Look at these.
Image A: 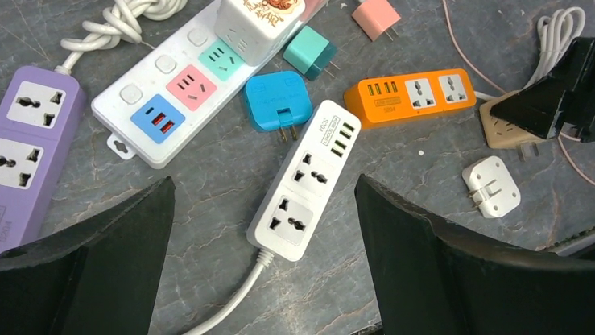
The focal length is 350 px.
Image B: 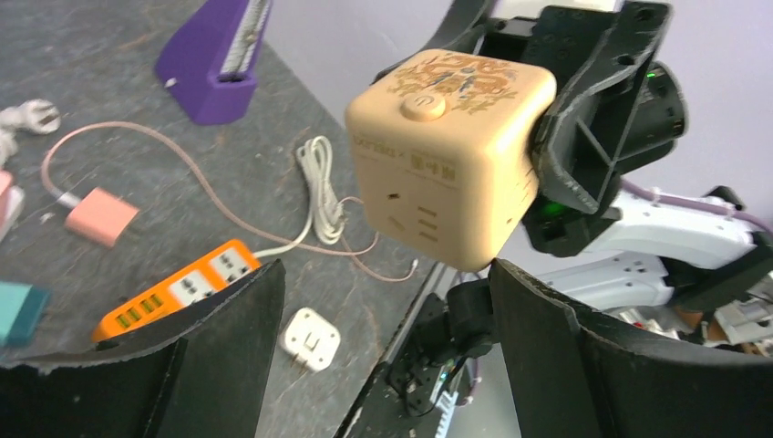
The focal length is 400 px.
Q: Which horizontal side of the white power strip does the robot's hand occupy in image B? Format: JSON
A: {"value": "right"}
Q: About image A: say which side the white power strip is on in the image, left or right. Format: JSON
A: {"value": "left"}
